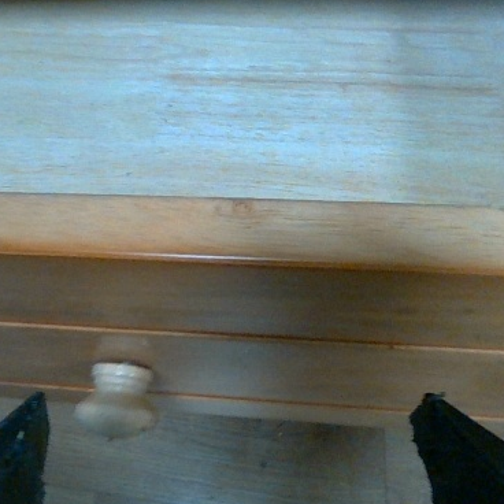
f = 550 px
Prompt: Along the direction of approach, how far does the round knob at (118, 411) lie ahead of the tips in centimetres? Answer in JSON.
Response: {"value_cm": 3.8}

Prompt: Compared with the jaws, is the round knob at (118, 411) on the left or the right? Answer in JSON.
Response: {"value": "left"}

